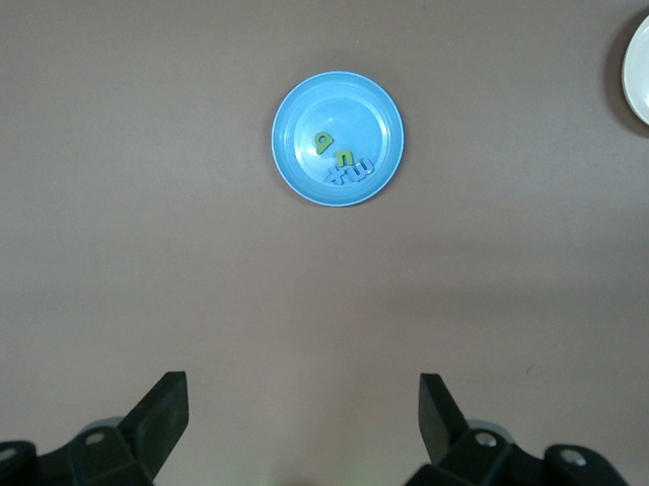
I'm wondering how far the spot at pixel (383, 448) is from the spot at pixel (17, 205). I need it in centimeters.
74.5 cm.
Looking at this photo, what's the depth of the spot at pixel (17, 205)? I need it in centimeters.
64.4 cm.
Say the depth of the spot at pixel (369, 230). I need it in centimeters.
63.3 cm.
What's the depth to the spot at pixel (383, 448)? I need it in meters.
0.687 m.
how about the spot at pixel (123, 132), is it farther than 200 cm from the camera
No.
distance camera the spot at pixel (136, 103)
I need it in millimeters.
616 mm.
